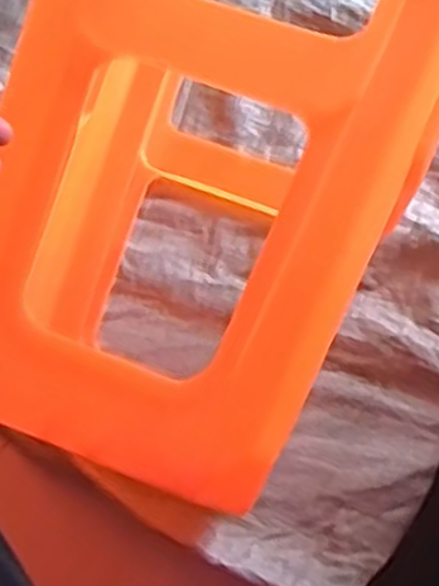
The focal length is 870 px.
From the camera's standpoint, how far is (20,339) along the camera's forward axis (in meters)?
0.65

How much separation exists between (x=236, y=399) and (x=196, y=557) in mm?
296

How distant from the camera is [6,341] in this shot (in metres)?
0.65

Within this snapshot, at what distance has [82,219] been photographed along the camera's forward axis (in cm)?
98.4

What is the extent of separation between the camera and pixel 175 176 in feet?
3.34

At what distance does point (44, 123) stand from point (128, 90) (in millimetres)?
359

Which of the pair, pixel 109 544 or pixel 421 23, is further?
pixel 109 544

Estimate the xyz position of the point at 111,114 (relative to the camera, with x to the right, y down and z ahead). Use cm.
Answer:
(-12.7, -20.9, 100.4)

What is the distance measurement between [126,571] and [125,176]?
1.397 ft

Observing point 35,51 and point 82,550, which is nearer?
point 35,51

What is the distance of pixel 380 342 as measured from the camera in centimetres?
95.9

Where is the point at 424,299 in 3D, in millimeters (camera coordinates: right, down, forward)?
(225, 6, 972)

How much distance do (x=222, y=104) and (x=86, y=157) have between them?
18.1 cm

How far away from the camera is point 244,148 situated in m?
1.03

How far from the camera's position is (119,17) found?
0.67m

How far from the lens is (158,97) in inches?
40.35

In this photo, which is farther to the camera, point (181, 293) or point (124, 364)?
point (181, 293)

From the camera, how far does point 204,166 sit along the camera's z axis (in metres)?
1.02

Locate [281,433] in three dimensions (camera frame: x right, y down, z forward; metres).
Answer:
(0.047, 0.106, 0.674)

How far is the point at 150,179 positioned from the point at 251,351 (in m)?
0.41

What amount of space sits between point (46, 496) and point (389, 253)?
0.45 metres
